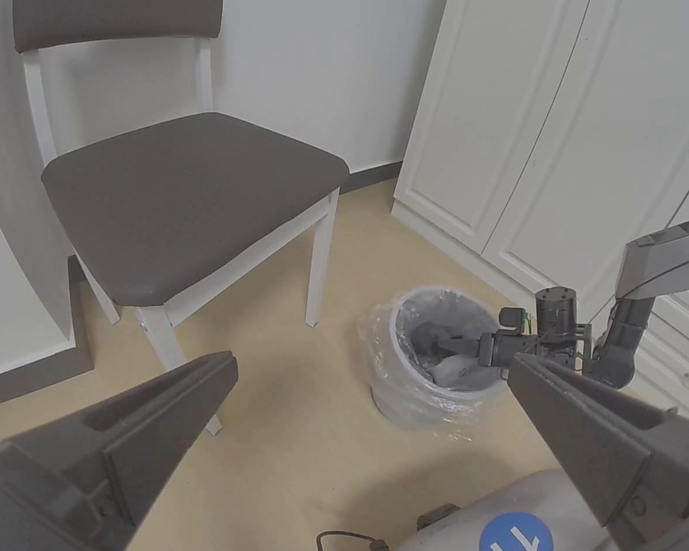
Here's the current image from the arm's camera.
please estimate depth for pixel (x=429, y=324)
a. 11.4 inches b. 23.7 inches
b
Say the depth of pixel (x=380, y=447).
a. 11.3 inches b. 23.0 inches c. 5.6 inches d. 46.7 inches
b
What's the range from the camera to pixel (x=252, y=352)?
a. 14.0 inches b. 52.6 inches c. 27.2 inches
c
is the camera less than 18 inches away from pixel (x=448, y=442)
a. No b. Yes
a
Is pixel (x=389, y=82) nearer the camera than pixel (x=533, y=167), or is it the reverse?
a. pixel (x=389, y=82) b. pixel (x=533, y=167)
b
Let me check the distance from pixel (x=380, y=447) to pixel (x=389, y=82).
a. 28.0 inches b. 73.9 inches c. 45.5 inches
c
